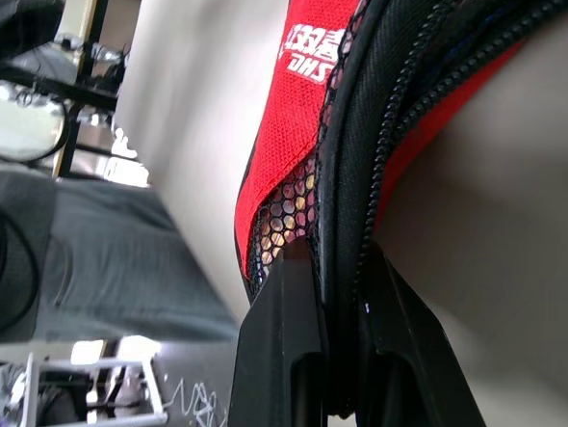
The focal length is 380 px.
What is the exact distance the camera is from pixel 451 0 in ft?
0.212

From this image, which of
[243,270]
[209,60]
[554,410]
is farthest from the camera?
[209,60]

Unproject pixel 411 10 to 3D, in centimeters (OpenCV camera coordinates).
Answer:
(2.2, -3.5, 6.4)

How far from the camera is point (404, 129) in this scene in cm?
7.8

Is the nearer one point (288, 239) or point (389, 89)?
point (389, 89)

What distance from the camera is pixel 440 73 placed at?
0.079 m

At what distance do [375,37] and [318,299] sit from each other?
0.153ft

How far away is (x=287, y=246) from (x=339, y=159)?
1.02 inches

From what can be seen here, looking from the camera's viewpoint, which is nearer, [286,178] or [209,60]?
[286,178]

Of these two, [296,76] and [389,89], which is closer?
[389,89]

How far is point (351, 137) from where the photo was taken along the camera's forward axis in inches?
2.63

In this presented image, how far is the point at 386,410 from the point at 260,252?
6.0 cm

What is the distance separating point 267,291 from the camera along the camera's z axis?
70mm

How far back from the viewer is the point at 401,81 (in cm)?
6.6

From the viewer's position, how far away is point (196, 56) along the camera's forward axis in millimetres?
328

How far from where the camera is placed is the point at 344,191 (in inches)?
2.66

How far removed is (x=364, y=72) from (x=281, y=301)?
0.139 feet

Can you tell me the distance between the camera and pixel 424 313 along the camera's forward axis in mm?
65

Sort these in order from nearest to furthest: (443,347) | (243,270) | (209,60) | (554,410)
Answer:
(443,347) < (554,410) < (243,270) < (209,60)

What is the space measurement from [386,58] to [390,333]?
0.152 feet

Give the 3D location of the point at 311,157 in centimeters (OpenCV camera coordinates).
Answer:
(0.6, -1.3, 9.0)

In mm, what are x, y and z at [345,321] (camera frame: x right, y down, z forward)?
(11, 20, 70)
